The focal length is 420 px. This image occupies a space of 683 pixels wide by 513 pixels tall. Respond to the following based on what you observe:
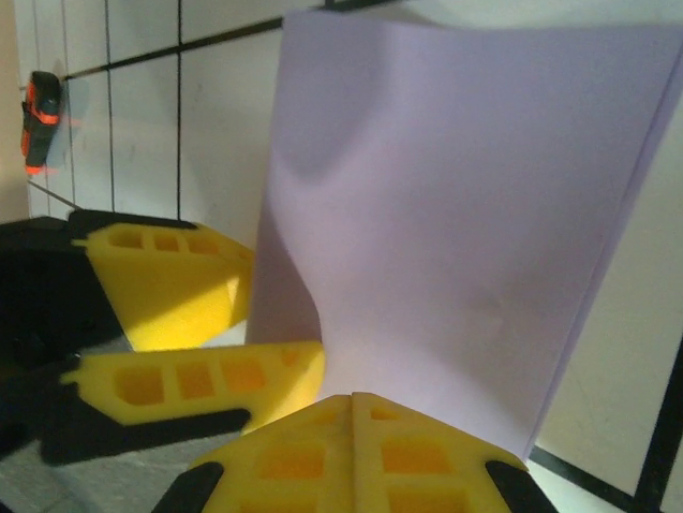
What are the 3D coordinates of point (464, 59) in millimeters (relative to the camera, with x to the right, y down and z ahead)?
(28, -44, 95)

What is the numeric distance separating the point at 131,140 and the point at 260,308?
0.160 m

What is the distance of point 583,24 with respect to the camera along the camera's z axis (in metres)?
0.078

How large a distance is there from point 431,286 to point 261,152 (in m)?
0.083

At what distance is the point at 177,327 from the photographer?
0.480 ft

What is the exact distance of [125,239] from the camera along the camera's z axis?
136 mm

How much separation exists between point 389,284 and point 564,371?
48mm

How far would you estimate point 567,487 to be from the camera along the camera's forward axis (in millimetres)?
88

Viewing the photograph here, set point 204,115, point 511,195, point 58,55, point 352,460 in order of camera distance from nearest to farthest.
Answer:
point 352,460
point 511,195
point 204,115
point 58,55

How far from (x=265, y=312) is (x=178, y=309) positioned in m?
0.029

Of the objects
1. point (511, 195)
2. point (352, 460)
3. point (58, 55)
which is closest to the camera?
point (352, 460)

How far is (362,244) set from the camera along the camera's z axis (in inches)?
4.82

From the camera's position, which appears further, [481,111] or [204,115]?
[204,115]

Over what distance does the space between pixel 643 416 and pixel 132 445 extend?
0.096m

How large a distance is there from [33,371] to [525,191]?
0.367 ft

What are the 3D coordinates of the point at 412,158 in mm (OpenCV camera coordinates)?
(18, -25, 108)

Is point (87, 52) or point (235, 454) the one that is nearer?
point (235, 454)

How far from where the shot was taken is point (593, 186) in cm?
7.9

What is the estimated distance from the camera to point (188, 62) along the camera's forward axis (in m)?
0.187

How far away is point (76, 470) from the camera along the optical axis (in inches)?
2.98

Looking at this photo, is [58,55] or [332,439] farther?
[58,55]

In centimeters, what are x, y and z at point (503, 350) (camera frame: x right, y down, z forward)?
(3.7, 2.1, 9.5)

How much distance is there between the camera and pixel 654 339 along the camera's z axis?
0.075m
